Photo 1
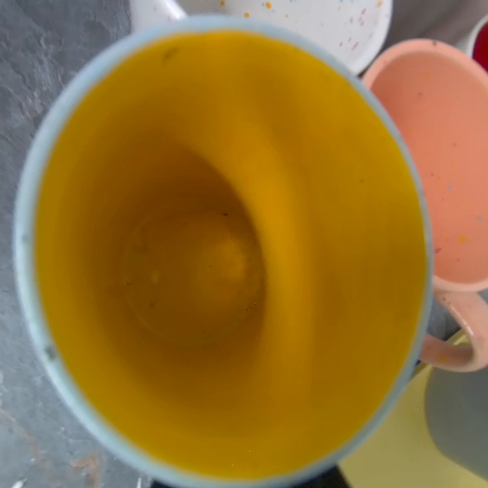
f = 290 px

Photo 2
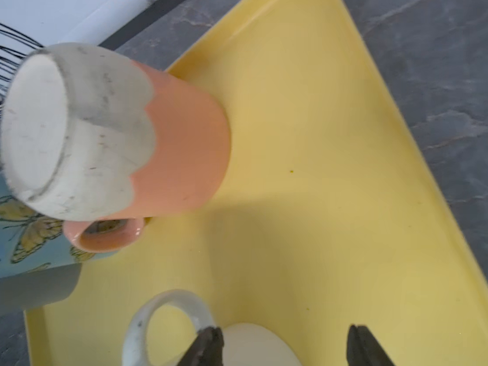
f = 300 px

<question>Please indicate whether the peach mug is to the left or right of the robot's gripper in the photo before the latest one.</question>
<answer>right</answer>
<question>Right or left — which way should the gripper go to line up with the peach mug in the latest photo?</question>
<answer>left</answer>
